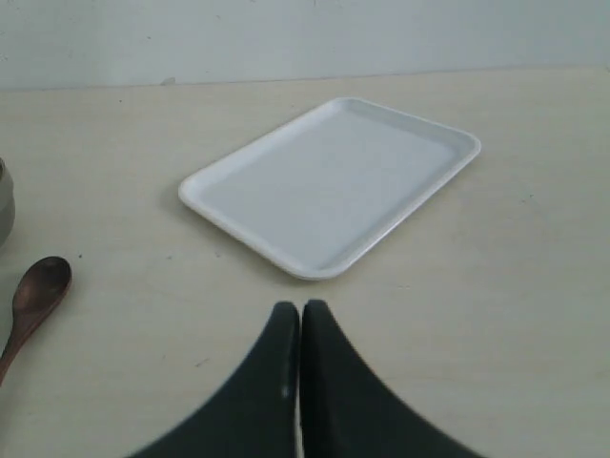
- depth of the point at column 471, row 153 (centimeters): 45.2
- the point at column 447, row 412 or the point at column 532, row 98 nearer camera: point at column 447, row 412
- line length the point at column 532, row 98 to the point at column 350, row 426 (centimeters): 57.4
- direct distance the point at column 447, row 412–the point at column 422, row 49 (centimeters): 47.6
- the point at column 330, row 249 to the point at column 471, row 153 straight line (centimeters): 18.1
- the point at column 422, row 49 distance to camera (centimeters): 61.1
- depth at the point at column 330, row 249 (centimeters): 37.5
